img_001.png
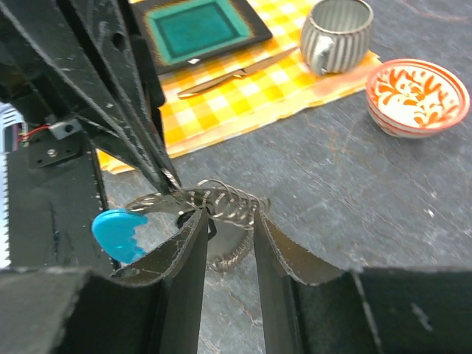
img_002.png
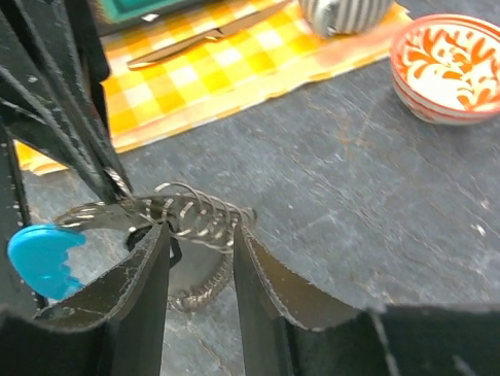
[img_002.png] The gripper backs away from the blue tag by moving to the right.
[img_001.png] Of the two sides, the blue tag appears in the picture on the left.
